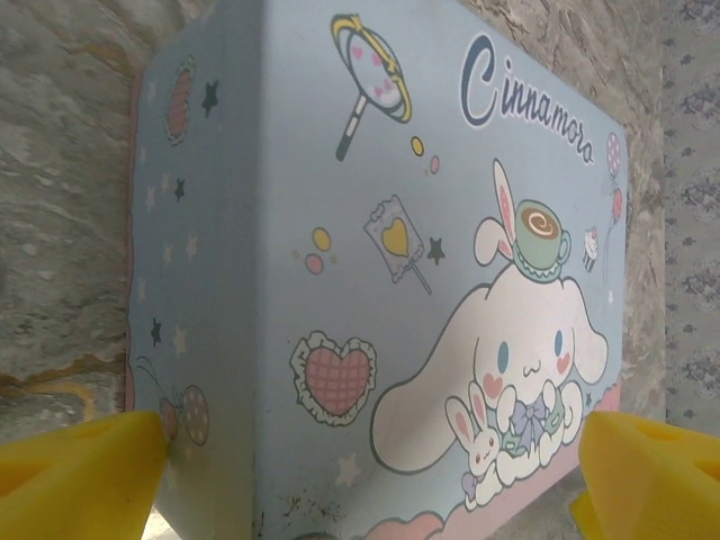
The range from the camera to the surface at 659,451 is 7.1 cm.
The range from the camera to the surface at 380,61 is 8.0 cm.
The range from the camera to the surface at 38,363 is 10.8 cm.
The range from the camera to the surface at 209,478 is 7.8 cm.
The range from the camera to the surface at 152,385 is 10.0 cm.
